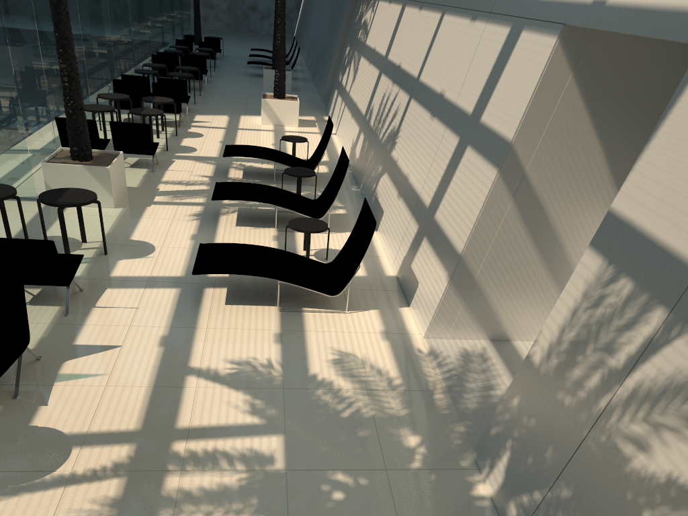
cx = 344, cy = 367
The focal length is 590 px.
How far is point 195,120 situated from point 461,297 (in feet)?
38.6

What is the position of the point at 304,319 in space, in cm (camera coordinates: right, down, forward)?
(-46, -56, 687)

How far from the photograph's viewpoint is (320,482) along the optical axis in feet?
15.2

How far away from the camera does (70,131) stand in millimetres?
9021

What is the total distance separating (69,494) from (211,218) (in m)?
6.08

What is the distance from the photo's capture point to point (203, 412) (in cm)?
525

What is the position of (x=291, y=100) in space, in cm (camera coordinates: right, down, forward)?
(-142, -719, 1579)

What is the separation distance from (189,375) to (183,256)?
2.91 m

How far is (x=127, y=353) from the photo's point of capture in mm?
5921

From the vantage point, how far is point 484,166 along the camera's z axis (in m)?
6.09

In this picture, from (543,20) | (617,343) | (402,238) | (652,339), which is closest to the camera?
(652,339)

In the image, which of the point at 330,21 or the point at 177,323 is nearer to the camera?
the point at 177,323

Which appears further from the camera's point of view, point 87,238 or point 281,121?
point 281,121

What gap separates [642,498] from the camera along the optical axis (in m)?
3.21

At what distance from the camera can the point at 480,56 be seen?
682 cm

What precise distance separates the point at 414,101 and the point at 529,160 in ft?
13.2

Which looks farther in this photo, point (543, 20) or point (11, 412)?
point (543, 20)

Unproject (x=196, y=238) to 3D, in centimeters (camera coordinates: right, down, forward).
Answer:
(-218, -190, 865)

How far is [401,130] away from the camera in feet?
31.0

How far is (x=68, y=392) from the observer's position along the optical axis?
5303 mm

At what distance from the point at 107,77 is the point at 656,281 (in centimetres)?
1387

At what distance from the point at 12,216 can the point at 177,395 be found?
5308mm

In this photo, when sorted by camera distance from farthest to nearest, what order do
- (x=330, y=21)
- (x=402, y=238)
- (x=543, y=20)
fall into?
(x=330, y=21) > (x=402, y=238) > (x=543, y=20)
